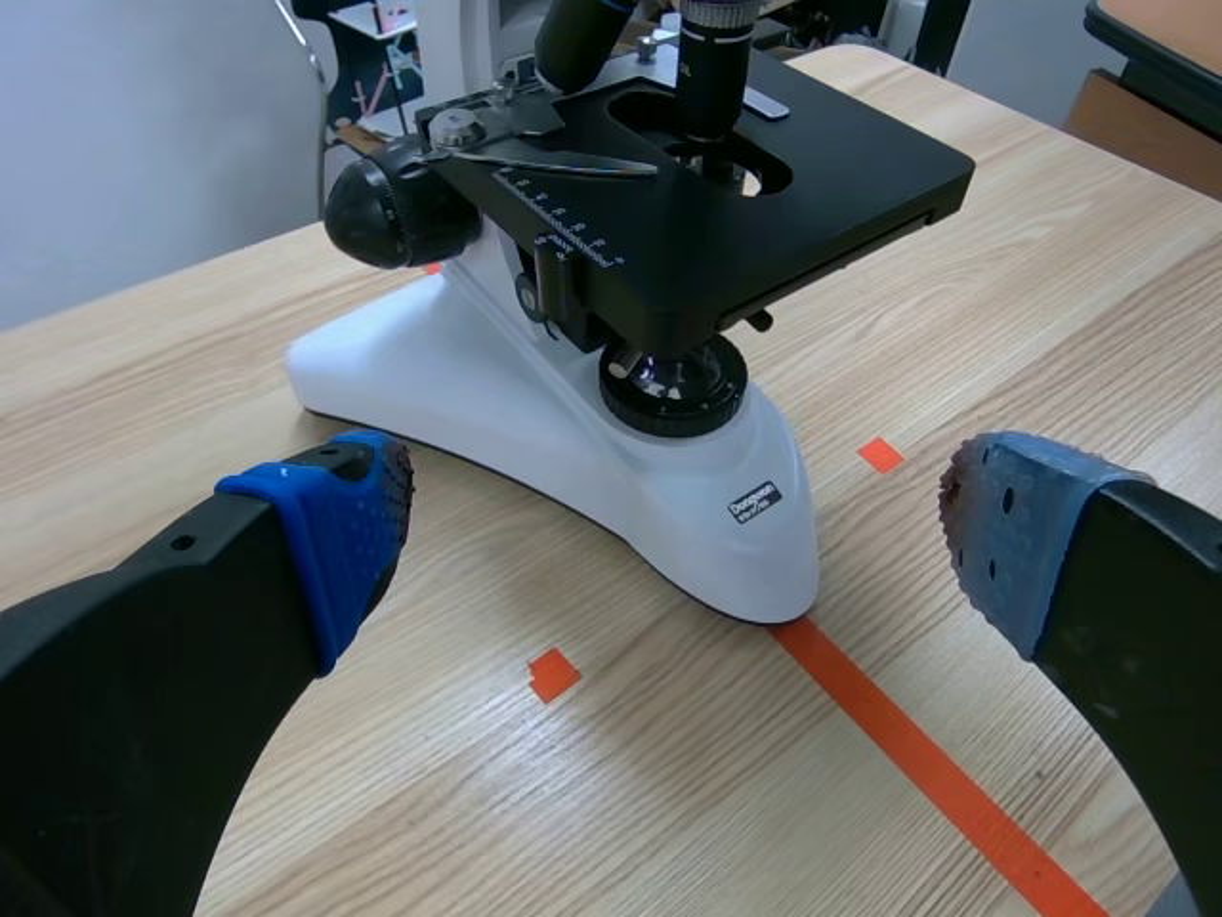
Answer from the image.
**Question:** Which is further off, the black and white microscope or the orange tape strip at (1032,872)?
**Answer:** orange tape strip

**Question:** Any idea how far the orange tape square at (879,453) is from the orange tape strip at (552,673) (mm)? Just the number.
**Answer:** 215

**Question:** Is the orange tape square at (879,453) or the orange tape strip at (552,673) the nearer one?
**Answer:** orange tape strip

